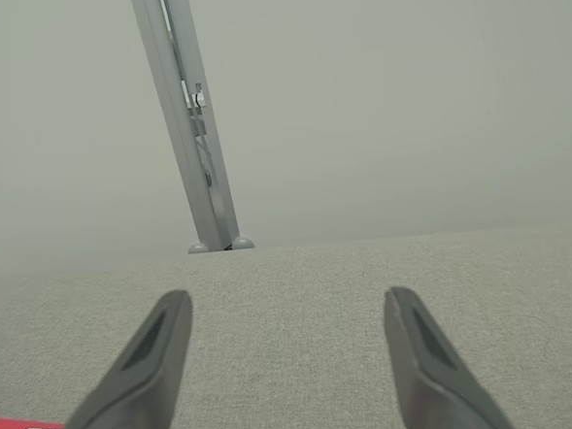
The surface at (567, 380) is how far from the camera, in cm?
28.5 cm.
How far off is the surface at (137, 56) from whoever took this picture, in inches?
Around 28.4 in.
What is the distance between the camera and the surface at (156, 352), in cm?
The camera is 8.3 cm from the surface at (156, 352).
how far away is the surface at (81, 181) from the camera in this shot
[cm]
Maybe 81.8 cm.
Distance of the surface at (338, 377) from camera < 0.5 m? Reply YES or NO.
YES.
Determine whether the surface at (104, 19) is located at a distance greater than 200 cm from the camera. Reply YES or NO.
NO.
